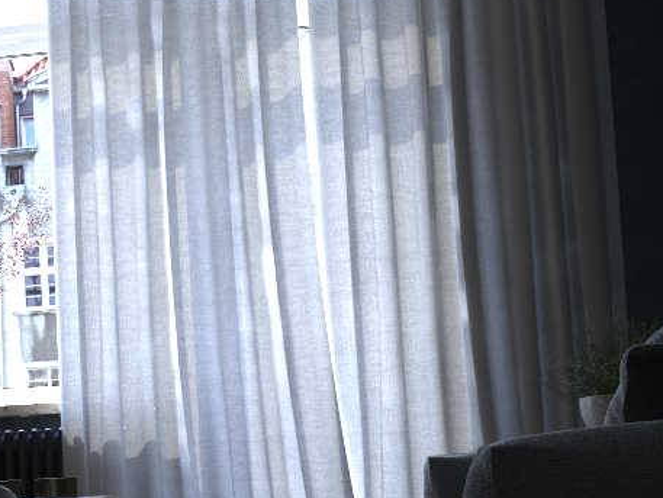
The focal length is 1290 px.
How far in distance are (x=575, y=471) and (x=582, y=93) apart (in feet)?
11.3

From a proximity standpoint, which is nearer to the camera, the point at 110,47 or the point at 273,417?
the point at 273,417

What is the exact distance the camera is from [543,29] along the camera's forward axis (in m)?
4.22

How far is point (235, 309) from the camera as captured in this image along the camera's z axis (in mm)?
4125

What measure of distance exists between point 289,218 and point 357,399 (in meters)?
0.62

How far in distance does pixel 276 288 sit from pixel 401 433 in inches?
24.2

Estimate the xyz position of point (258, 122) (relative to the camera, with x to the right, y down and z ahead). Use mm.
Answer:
(-242, -415, 4285)

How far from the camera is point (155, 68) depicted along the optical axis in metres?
4.33

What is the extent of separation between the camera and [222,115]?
13.9ft

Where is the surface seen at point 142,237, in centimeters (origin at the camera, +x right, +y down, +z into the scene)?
(-62, -4, 424)

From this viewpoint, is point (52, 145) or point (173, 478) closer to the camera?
point (173, 478)

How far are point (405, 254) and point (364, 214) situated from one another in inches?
7.2

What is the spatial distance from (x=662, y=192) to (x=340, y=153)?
1.06 meters

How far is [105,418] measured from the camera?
4.15m

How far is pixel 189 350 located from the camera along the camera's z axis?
4.11 m

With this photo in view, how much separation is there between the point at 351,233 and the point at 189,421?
31.4 inches

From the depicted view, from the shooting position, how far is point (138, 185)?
427 centimetres

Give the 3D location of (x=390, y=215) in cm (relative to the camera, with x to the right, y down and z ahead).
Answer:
(19, -10, 417)

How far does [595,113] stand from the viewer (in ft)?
13.7

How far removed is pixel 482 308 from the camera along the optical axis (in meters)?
4.09
